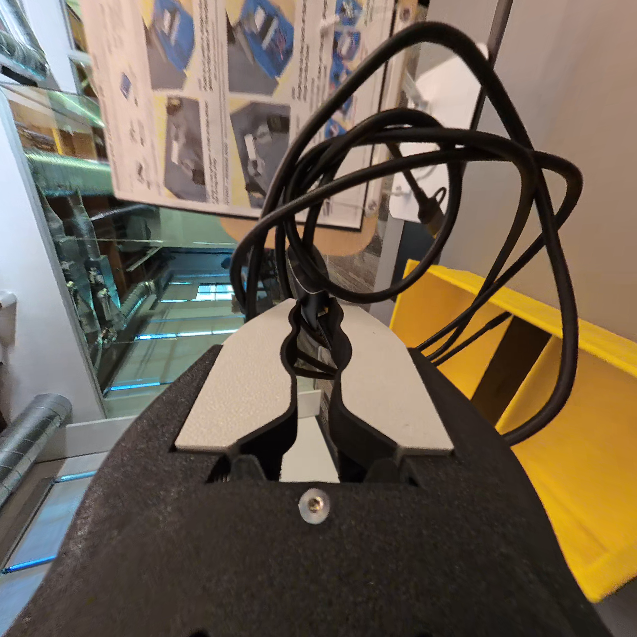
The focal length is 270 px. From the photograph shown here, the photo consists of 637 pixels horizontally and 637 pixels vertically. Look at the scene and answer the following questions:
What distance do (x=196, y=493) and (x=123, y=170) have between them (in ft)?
1.826

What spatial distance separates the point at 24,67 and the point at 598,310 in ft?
12.033

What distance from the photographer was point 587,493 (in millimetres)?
268

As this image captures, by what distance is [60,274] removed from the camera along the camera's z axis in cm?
227.4

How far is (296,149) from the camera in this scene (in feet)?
0.301

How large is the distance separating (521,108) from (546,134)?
52 millimetres

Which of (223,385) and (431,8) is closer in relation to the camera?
(223,385)

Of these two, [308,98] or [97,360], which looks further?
[97,360]

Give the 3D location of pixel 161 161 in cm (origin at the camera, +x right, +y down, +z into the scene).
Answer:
(-23.3, -23.3, 39.6)

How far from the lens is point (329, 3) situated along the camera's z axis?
297mm

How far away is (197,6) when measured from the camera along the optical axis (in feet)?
1.012

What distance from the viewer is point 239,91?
33.6 cm

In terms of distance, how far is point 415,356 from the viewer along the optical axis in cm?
9.0

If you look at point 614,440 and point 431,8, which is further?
point 431,8

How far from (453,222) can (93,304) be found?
453.3 centimetres

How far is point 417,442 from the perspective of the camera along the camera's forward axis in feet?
0.212

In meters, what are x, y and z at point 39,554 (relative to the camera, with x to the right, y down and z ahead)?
(-2.206, 1.870, 2.117)

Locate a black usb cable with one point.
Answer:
[406, 165]
